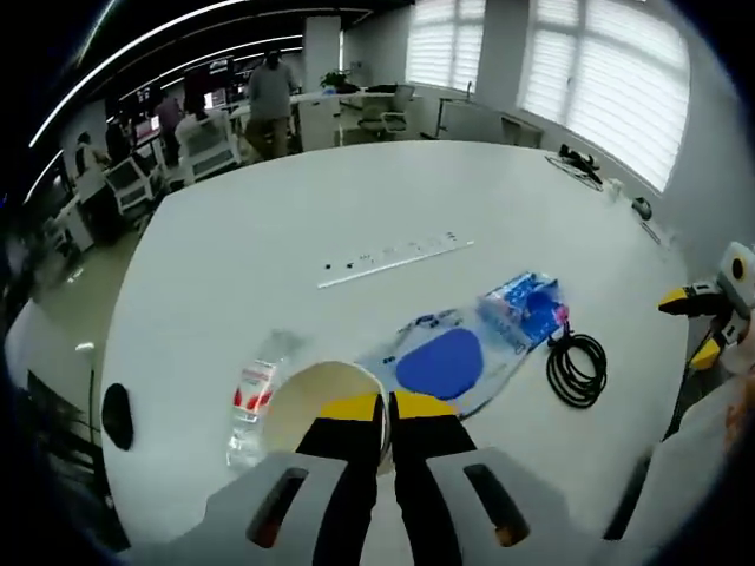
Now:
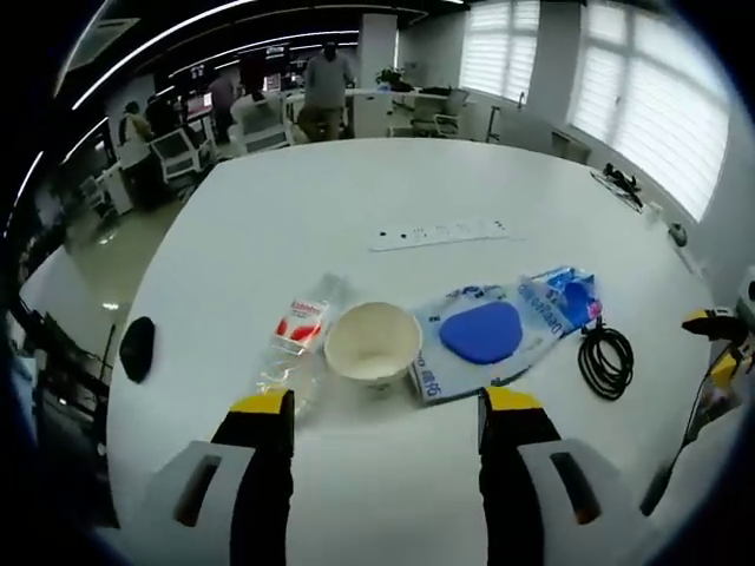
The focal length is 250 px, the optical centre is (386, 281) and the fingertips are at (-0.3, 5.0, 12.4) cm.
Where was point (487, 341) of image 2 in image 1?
[447, 374]
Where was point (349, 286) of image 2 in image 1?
[298, 335]
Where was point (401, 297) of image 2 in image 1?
[352, 340]
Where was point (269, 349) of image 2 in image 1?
[231, 416]
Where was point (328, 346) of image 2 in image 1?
[276, 416]
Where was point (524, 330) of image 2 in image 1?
[485, 355]
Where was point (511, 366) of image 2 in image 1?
[474, 397]
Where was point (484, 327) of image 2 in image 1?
[442, 359]
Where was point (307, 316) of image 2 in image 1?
[258, 383]
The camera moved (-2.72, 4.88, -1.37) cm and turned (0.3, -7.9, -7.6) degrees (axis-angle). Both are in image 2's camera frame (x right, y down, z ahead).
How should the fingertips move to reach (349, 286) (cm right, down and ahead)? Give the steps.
In image 1: (298, 335)
Lens distortion: small
Corrected for the turn = (298, 335) rotated by (-0.3, 7.9, 7.6) degrees = (329, 325)
Disparity in y = 325 - 286 = 39 px
Pixels from centre = 325 - 281 = 44 px
Depth = (focal length × move down - pixels from centre × move ahead) / disparity = (250 × 4.88 - 44 × (-1.37)) / 39 = (1220 - (-60.28)) / 39 = 1280.28 / 39 = 32.8 cm
Right of the camera = (x - centre x) × depth / focal length = (349 - 386) × 32.8 / 250 = -4.9 cm
Down from the camera = (y - centre y) × depth / focal length = (286 - 281) × 32.8 / 250 = 0.7 cm
Offset = (right, down, depth) - fingertips = (-4.9, 0.7, 32.8) - (-0.3, 5.0, 12.4) = (-4.6, -4.3, 20.4) cm
Between the fingers? no
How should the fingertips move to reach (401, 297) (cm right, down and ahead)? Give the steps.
In image 1: (352, 340)
Lens distortion: small
Corrected for the turn = (352, 340) rotated by (-0.3, 7.9, 7.6) degrees = (379, 338)
Disparity in y = 338 - 297 = 41 px
Pixels from centre = 338 - 281 = 57 px
Depth = (focal length × move down - pixels from centre × move ahead) / disparity = (250 × 4.88 - 57 × (-1.37)) / 41 = (1220 - (-78.09)) / 41 = 1298.09 / 41 = 31.7 cm
Right of the camera = (x - centre x) × depth / focal length = (401 - 386) × 31.7 / 250 = 1.9 cm
Down from the camera = (y - centre y) × depth / focal length = (297 - 281) × 31.7 / 250 = 2.0 cm
Offset = (right, down, depth) - fingertips = (1.9, 2.0, 31.7) - (-0.3, 5.0, 12.4) = (2.2, -3.0, 19.3) cm
Between the fingers? no
